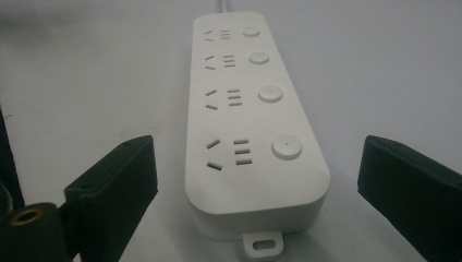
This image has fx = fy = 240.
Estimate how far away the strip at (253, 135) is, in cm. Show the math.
Real span ≈ 6.7 cm
Endpoints: (186, 135), (314, 135)
Span in the image = 314 − 186 = 128 px
Depth = focal length × real span / span in the image = 240 × 6.7 / 128 = 12.6 cm
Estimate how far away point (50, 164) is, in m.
0.155
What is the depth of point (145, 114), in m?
0.185
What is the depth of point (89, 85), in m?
0.212
